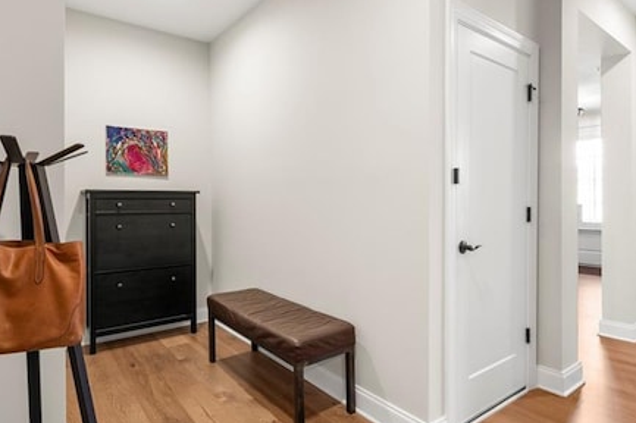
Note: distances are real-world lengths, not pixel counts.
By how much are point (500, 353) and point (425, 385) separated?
0.68 meters

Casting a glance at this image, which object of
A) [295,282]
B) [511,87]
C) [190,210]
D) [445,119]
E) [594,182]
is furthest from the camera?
[594,182]

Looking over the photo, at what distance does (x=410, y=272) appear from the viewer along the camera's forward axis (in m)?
1.91

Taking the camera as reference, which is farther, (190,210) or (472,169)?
(190,210)

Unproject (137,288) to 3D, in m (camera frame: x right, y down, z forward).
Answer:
(-1.45, 0.61, 3.16)

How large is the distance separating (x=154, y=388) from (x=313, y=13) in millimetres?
2574

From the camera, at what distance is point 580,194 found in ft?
23.5

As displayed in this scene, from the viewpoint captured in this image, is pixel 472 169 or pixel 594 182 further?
pixel 594 182

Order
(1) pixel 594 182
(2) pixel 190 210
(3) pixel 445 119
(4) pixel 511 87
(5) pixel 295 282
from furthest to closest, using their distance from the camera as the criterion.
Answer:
1. (1) pixel 594 182
2. (2) pixel 190 210
3. (5) pixel 295 282
4. (4) pixel 511 87
5. (3) pixel 445 119

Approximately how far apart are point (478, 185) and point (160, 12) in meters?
2.86

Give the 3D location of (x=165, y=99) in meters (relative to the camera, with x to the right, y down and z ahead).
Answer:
(-1.41, -1.04, 3.61)

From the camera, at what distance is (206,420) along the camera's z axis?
2100 millimetres

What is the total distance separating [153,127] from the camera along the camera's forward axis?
11.7 ft

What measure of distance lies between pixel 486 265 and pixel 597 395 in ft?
3.72

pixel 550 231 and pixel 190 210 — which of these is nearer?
pixel 550 231

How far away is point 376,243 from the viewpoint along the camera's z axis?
82.7 inches

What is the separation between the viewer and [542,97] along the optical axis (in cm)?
245

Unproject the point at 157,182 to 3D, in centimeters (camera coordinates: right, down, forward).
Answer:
(-148, -27, 362)

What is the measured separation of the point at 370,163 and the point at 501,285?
3.38 ft

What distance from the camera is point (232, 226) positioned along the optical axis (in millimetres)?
3556

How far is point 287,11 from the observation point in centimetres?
278

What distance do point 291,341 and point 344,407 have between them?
1.93 feet

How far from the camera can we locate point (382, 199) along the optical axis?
6.75ft
